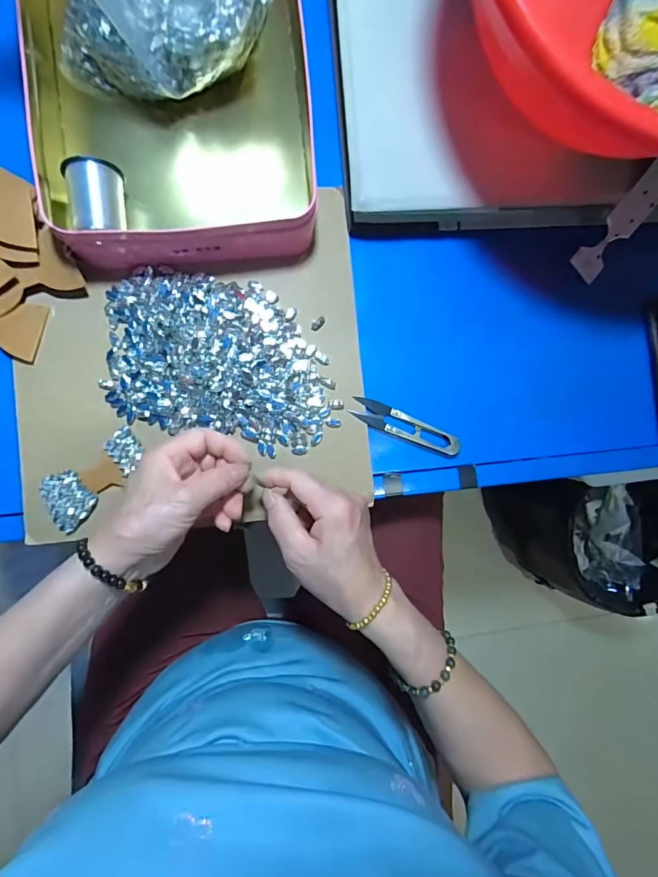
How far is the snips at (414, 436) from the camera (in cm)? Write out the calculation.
Opposite edges: (350, 410), (458, 453)
Real size ≈ 10.3 cm
Size in pixels = √((458 - 350)² + (453 - 410)²) = 116 px
Focal length ≈ 420 px
Distance = focal length × real size / size in pixels = 420 × 10.3 / 116 = 37.3 cm
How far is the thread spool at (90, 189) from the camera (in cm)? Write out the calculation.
Opposite edges: (92, 157), (92, 230)
Real size ≈ 5.8 cm
Size in pixels = 230 - 157 = 73 px
Distance = focal length × real size / size in pixels = 420 × 5.8 / 73 = 33.4 cm
